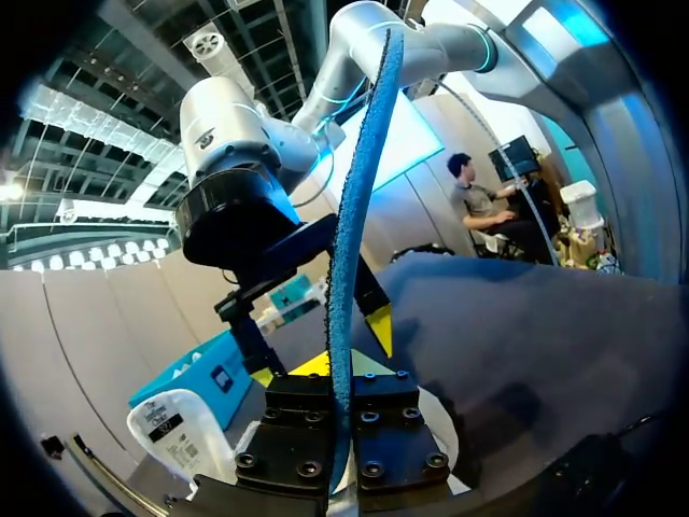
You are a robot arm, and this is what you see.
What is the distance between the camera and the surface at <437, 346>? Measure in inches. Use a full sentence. In camera coordinates, the surface at <437, 346> has a depth of 11.3 inches.
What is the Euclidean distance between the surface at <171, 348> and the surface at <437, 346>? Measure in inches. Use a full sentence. In the real scene, the surface at <171, 348> and the surface at <437, 346> are separated by 97.2 inches, point to point.
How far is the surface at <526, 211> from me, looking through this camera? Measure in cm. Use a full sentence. In camera coordinates, the surface at <526, 211> has a depth of 133.0 centimetres.
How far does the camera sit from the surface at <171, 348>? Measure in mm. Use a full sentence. From the viewpoint of this photo, the surface at <171, 348> is 1713 millimetres away.
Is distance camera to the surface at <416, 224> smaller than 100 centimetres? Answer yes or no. no
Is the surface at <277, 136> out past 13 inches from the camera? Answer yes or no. no
